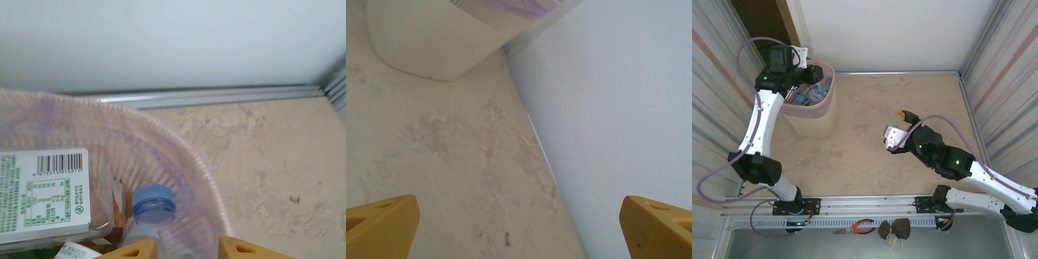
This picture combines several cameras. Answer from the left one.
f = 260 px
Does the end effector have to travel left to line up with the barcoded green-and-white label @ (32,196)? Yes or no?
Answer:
yes
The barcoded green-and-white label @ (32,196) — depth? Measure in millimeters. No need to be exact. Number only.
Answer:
150
